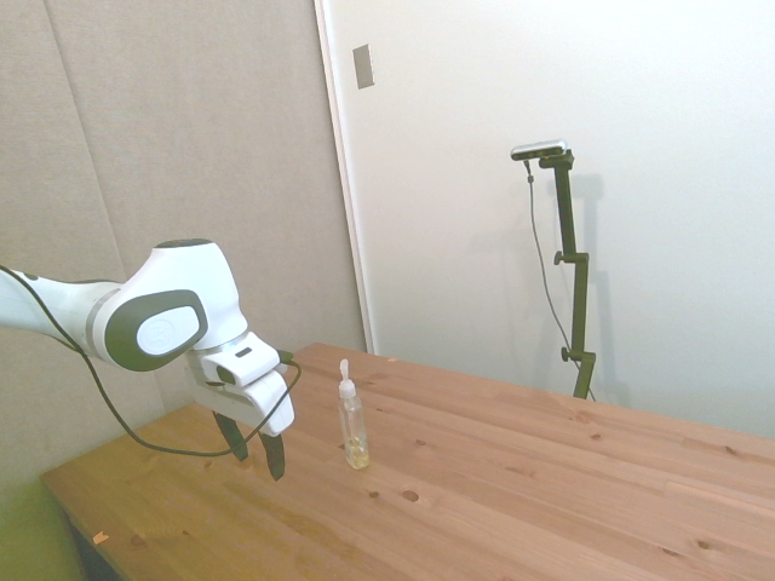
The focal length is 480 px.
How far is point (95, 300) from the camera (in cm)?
54.7
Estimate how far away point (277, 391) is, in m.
0.60
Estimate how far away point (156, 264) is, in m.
0.56
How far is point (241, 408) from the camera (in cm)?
63.6
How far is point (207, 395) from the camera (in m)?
0.69
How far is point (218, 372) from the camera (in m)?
0.60
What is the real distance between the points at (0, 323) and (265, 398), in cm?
29.2
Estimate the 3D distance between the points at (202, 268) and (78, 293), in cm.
15.1
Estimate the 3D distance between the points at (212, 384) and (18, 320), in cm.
22.3
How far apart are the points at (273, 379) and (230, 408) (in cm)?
10.0
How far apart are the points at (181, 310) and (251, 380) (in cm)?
11.9
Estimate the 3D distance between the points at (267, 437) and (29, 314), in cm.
31.0
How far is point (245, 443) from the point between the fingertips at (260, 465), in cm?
4.6
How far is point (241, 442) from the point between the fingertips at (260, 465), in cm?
4.8
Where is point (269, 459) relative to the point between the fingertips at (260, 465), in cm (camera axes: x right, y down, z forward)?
2.5, -2.7, -5.2
